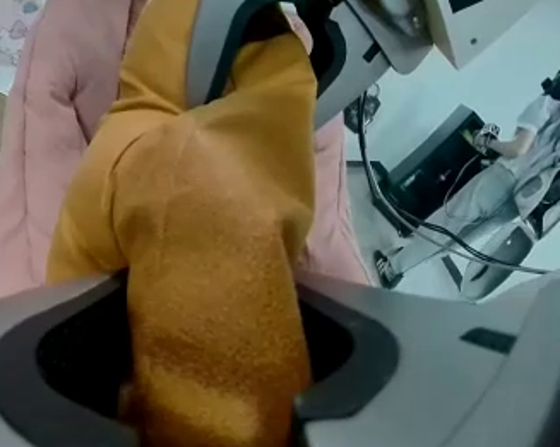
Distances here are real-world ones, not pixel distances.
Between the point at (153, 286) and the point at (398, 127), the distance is 226.2 centimetres.
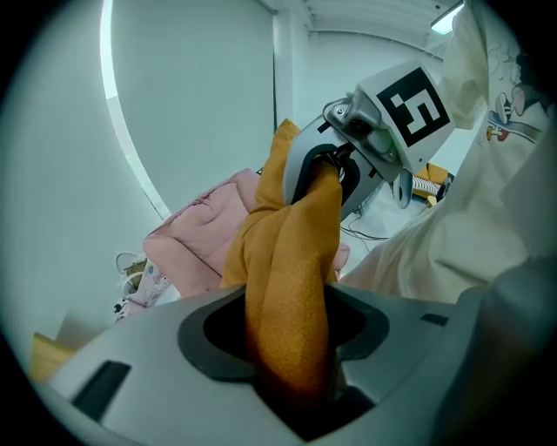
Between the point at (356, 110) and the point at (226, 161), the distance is 115.1 centimetres.
